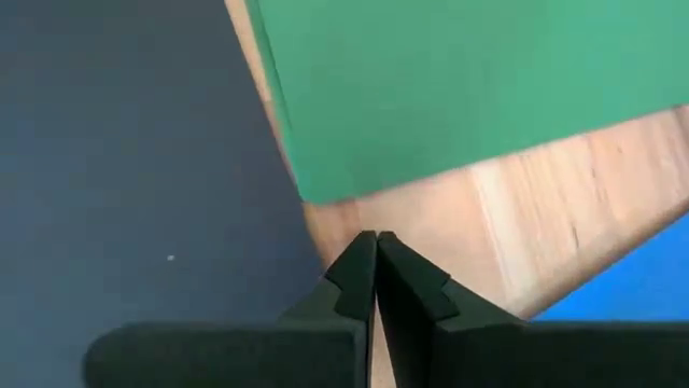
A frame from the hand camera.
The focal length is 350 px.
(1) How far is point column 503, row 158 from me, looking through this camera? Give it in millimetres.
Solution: 110mm
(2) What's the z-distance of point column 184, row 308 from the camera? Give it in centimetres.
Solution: 10.4cm
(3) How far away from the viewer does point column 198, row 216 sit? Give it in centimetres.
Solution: 10.5cm
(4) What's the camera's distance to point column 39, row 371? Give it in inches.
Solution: 3.9in
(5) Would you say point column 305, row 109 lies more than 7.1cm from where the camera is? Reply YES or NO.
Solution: YES
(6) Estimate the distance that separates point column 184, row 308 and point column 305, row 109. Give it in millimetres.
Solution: 70mm
